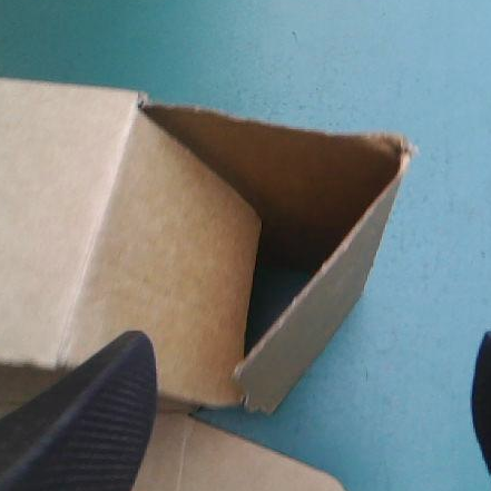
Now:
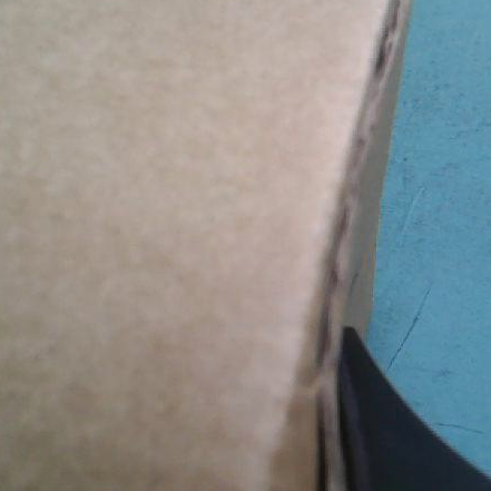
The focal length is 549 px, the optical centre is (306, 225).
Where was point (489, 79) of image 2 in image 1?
[268, 87]
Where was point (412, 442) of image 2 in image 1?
on the gripper
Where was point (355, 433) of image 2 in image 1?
on the gripper
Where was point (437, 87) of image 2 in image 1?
[234, 97]
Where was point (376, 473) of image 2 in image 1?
on the gripper
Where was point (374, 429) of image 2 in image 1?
on the gripper
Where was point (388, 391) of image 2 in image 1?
on the gripper
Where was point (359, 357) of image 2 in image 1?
on the gripper
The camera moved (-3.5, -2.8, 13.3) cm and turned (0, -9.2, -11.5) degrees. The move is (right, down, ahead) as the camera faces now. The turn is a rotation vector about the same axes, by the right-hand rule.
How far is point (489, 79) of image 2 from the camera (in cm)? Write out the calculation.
Match in image 1: (268, 87)
Lens distortion: small
Corrected for the turn = (268, 87) rotated by (0, 9.2, 11.5) degrees = (384, 90)
Parallax in x = 384 - 489 = -105 px
Pixels from centre = 384 - 306 = 78 px
Depth = (focal length × move right - pixels from centre × move ahead) / parallax = (549 × (-3.5) - 78 × 13.3) / (-105) = (-1921.5 - 1037.4) / (-105) = -2958.9 / (-105) = 28.2 cm
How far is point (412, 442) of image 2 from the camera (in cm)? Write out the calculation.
Match in image 1: it moves with the camera, so can't triangulate
Estimated depth ≈ 7.7 cm
